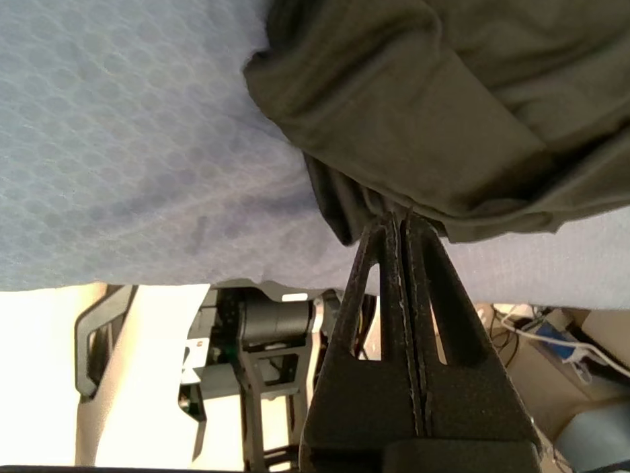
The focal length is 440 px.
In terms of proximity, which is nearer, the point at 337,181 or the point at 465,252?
the point at 337,181

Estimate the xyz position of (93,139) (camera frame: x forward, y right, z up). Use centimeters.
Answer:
(16.3, -7.8, 3.4)

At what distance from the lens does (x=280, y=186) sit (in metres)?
0.20

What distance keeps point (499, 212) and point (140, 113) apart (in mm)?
163

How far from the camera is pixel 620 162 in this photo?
0.794 ft

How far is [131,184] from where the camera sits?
0.577 feet

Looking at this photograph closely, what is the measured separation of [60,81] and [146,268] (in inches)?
3.74

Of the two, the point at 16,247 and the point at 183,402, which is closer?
the point at 16,247

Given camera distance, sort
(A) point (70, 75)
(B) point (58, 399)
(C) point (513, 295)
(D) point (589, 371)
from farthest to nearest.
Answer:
1. (D) point (589, 371)
2. (B) point (58, 399)
3. (C) point (513, 295)
4. (A) point (70, 75)

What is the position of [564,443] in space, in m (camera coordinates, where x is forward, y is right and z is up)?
(1.194, 0.728, -0.607)

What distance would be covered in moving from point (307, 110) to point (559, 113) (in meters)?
0.13

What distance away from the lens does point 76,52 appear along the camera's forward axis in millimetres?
145

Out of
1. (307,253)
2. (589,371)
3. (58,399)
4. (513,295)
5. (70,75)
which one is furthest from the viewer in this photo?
(589,371)

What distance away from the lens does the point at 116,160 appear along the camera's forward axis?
169 millimetres

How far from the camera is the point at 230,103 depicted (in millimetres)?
169

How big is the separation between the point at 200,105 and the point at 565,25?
0.17m

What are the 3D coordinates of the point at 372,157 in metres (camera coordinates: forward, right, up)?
(0.180, 0.024, 0.033)

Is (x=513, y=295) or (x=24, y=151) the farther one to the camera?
(x=513, y=295)

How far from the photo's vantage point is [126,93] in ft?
0.51

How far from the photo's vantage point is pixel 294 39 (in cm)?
14.9

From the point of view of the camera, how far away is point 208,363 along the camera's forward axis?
2.684ft

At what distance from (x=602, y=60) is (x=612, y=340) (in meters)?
1.32

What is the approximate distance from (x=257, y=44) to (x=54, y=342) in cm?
60.8
